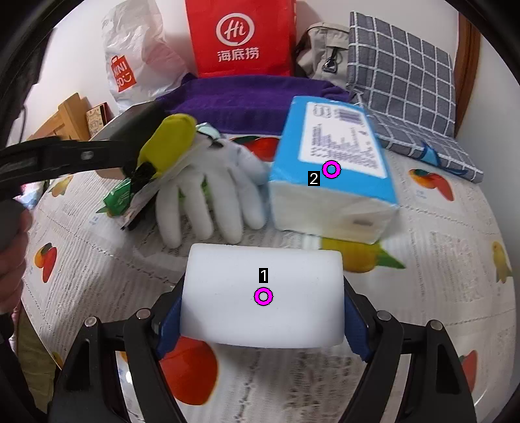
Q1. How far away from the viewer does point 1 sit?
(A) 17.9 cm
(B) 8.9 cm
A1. (B)

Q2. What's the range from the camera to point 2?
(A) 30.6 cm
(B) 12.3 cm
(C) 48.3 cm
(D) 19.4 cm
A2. (B)

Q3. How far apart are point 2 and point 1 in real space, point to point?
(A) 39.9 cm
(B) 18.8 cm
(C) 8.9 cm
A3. (C)

